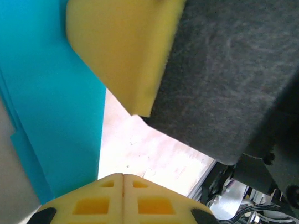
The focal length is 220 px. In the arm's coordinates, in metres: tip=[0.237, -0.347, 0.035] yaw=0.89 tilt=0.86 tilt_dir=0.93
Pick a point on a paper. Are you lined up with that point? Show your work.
Paper: pixel (42, 81)
Where the gripper would land if lowered vertically: (96, 167)
Error right in the picture ≈ -0.020 m
Error up in the picture ≈ 0.047 m
Picture right, in the arm's axes = (cos(yaw), sin(yaw)) = (cos(0.89), sin(0.89)) = (0.629, 0.777)
Picture up, in the arm's axes = (-sin(yaw), cos(yaw)) = (-0.777, 0.629)
Move = error right × picture right + error up × picture up = -0.020 × (0.629, 0.777) + 0.047 × (-0.777, 0.629) = (-0.049, 0.014) m
New position = tip + move = (0.237, -0.347) + (-0.049, 0.014) = (0.188, -0.333) m
Length of the move = √((-0.049)² + 0.014²) = 0.051 m
Lined up (within 0.02 m)? 0.051 ≥ 0.02, so no
